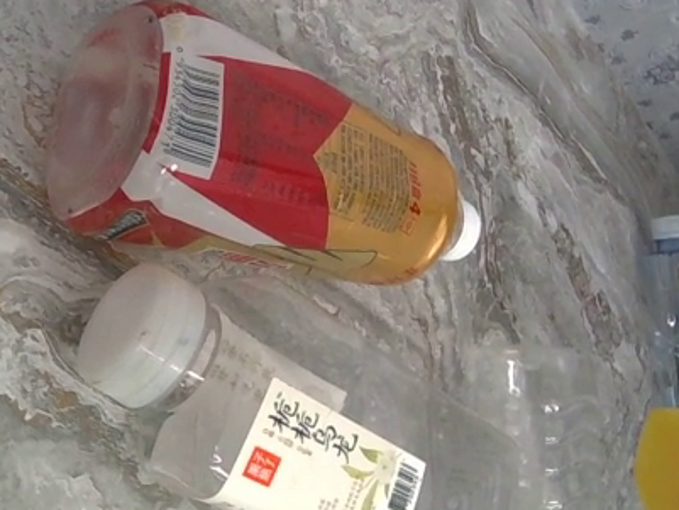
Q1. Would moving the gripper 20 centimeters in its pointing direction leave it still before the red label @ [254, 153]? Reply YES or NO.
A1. NO

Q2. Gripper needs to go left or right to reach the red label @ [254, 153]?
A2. left

